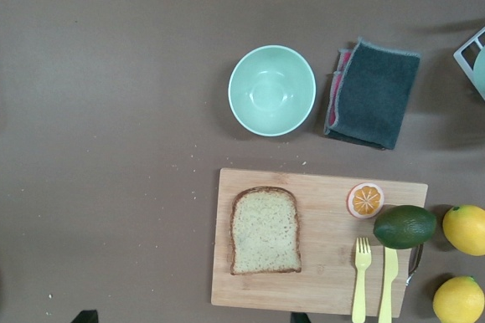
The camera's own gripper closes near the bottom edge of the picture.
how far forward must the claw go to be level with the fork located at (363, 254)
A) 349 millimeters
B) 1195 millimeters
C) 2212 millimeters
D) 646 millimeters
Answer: A)
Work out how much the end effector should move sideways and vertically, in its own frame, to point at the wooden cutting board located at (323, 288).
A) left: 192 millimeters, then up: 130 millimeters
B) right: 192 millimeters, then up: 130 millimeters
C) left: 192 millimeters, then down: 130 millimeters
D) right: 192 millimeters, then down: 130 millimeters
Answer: D)
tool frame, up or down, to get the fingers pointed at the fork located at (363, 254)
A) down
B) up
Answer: A)
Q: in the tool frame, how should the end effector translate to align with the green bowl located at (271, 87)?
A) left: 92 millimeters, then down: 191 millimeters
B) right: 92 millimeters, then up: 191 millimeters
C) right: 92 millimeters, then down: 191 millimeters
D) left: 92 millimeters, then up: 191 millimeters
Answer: B)
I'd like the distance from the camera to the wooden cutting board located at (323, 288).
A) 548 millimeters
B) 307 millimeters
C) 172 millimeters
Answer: A)
